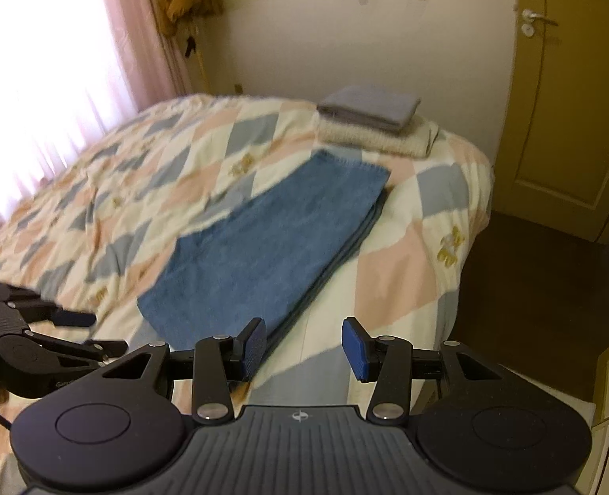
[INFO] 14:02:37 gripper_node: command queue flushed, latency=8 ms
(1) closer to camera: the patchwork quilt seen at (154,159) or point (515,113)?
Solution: patchwork quilt seen at (154,159)
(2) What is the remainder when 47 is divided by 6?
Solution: The remainder is 5.
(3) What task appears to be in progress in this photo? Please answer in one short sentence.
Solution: The task appears to be folding or arranging fabric items on a bed.
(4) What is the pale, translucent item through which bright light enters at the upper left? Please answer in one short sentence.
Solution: It is a sheer curtain.
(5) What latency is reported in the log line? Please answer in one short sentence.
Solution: The reported latency is 8 ms.
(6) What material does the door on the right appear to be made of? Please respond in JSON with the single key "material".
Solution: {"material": "wood"}
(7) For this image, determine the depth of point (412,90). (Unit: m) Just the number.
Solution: 1.46
